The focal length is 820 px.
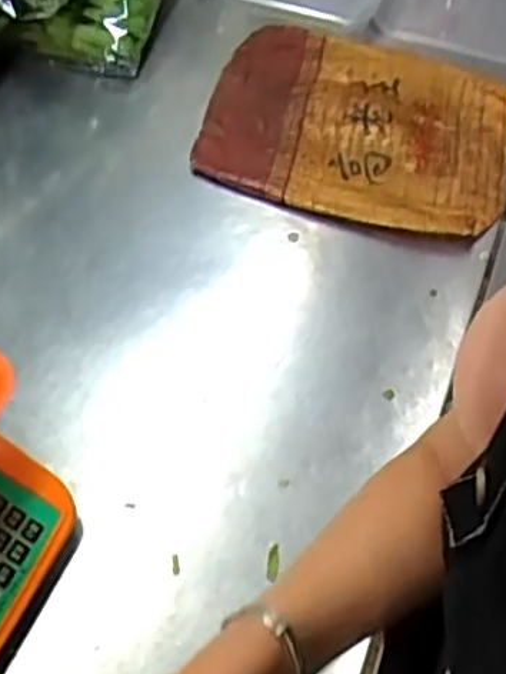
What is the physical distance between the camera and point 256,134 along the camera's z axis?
795 millimetres

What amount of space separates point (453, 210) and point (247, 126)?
21.6 cm

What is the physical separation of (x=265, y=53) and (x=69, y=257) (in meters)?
0.31

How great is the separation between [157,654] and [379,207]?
16.47 inches

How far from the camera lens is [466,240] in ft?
2.41

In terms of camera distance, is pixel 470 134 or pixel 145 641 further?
pixel 470 134

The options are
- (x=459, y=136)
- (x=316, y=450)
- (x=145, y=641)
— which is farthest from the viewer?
(x=459, y=136)

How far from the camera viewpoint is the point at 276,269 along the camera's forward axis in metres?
0.73

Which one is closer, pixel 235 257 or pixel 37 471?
pixel 37 471

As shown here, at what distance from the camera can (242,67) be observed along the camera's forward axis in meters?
0.84

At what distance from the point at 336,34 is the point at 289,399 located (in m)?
0.42

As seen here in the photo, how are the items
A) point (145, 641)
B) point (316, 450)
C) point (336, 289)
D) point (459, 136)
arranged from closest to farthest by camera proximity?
point (145, 641), point (316, 450), point (336, 289), point (459, 136)

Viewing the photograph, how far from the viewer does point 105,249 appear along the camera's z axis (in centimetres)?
74.3

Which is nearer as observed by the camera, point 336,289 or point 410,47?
point 336,289

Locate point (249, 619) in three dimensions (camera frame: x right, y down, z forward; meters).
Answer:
(-0.001, 0.128, 0.376)

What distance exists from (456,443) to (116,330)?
0.36 meters

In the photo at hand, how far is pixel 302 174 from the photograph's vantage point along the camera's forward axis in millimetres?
768

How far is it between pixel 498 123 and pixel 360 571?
1.820ft

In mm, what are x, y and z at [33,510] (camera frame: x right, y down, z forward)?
(-149, 118, 565)

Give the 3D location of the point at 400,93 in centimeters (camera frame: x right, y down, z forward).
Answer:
(14.9, -24.6, 82.2)

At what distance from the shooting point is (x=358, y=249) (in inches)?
28.60

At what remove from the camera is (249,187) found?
76.2 centimetres

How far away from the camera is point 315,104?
2.634 feet
